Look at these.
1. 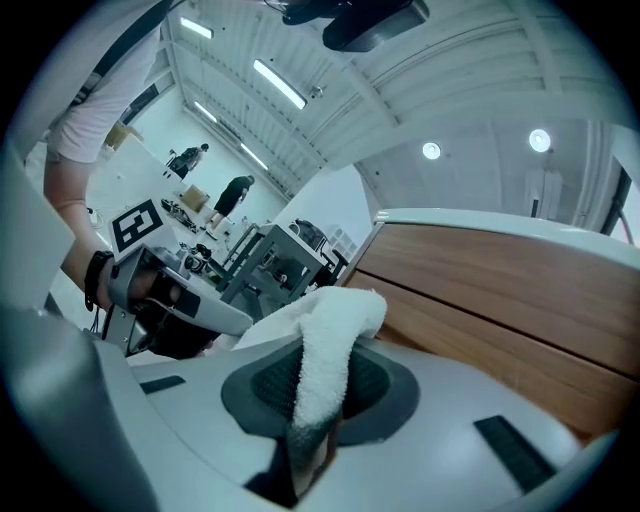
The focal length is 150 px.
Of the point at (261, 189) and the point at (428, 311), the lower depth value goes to the point at (428, 311).
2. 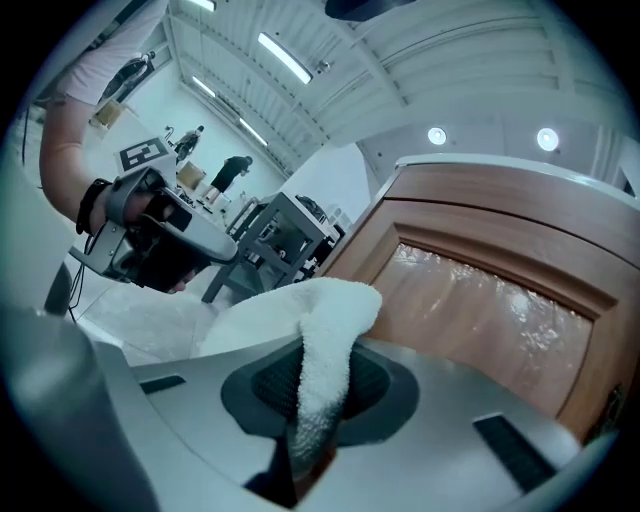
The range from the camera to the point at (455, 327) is 7.3 centimetres.
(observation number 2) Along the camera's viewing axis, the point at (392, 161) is 553.2 centimetres out.
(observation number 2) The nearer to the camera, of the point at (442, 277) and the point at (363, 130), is the point at (442, 277).
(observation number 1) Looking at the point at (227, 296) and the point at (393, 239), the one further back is the point at (227, 296).
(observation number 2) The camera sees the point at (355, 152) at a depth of 376.7 centimetres.
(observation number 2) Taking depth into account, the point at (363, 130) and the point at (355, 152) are 189.9 centimetres apart.
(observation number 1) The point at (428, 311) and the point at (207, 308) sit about 18.7 centimetres from each other.
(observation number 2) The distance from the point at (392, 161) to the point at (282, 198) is 685.0 centimetres.
